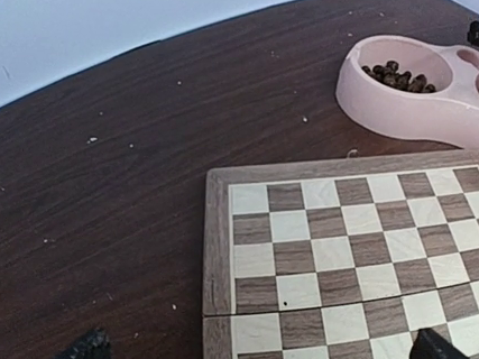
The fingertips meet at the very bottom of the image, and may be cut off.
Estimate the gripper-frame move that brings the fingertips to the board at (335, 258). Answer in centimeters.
Move the gripper 5.8 centimeters right, 10.0 centimeters down and 16.3 centimeters forward.
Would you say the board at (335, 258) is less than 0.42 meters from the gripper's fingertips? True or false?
true
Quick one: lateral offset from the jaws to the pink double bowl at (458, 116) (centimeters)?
About 21.5 centimeters right, I think.
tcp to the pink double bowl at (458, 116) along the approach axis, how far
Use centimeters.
Close to 29.8 centimeters.
